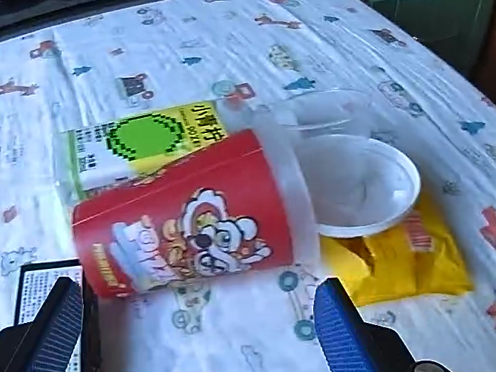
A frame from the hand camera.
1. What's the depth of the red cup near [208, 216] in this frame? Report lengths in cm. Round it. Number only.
20
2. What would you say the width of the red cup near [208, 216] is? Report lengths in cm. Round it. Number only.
6
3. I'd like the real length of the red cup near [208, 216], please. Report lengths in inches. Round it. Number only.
5
